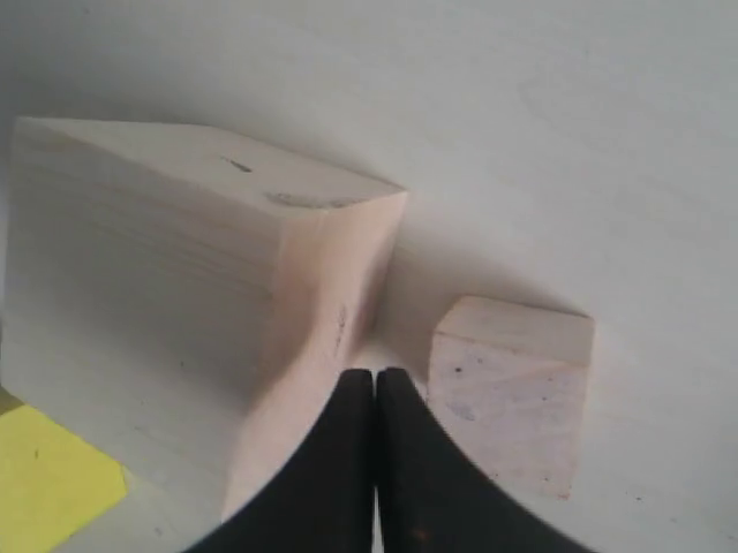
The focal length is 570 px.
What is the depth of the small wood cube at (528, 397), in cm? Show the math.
True size ≈ 3.7 cm
Opposite edges: (429, 385), (582, 405)
Size in pixels = √((582 - 429)² + (405 - 385)²) = 154 px
Depth = focal length × true size / size in pixels = 570 × 3.7 / 154 = 13.7 cm
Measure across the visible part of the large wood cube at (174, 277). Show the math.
True size ≈ 10.8 cm
Opposite edges: (116, 457), (222, 132)
Size in pixels = √((222 - 116)² + (457 - 132)²) = 342 px
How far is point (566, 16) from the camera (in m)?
0.161
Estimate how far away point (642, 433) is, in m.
0.174
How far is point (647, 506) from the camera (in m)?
0.177
